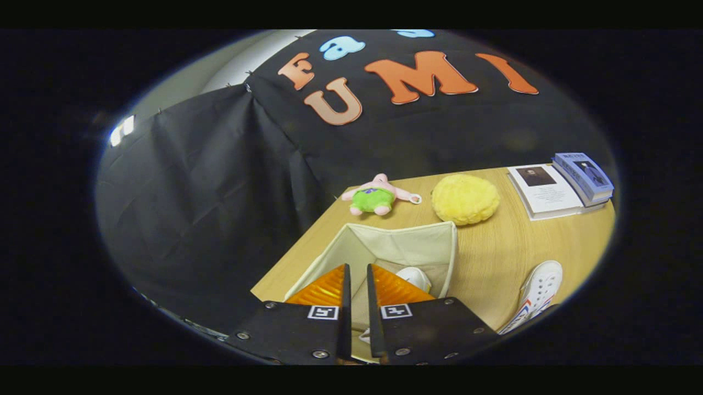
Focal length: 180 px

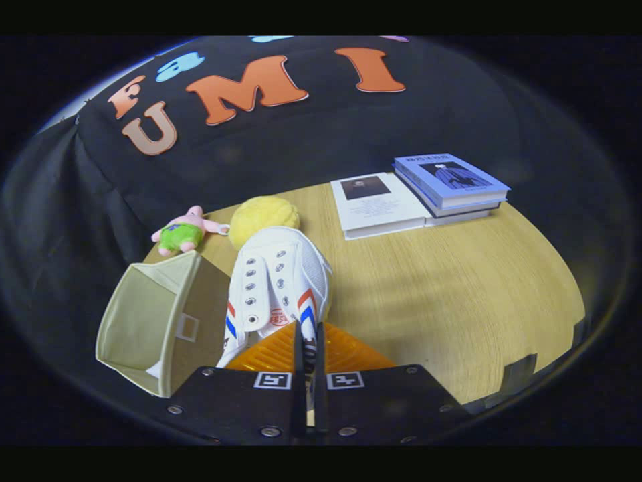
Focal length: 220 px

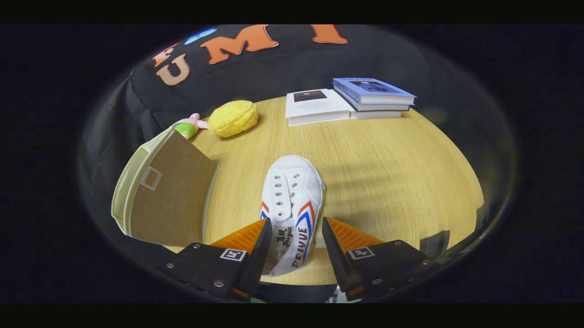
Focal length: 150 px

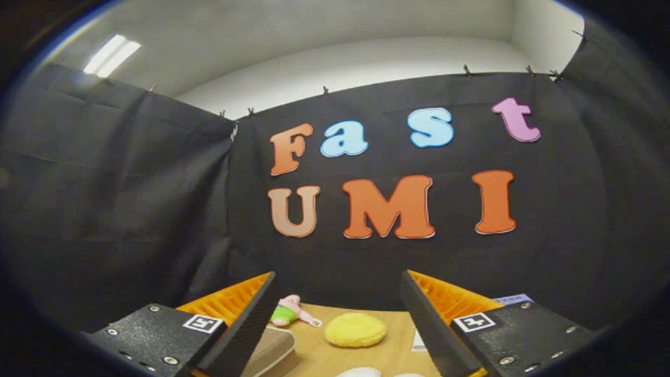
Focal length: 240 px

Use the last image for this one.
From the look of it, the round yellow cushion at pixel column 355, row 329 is fifty-one centimetres from the camera.
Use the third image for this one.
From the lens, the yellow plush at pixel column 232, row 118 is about thirty-four centimetres away.
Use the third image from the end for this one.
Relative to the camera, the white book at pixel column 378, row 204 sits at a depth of forty-seven centimetres.
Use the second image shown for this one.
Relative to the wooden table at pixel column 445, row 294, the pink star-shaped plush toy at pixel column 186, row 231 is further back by twenty-one centimetres.
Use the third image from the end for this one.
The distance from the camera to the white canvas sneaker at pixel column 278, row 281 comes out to sixteen centimetres.
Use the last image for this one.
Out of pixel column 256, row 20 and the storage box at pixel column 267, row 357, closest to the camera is the storage box at pixel column 267, row 357.
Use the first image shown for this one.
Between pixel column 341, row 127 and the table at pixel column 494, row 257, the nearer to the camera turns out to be the table at pixel column 494, row 257.
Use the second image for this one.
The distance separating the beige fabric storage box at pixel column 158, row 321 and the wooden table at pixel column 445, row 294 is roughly forty-eight centimetres.
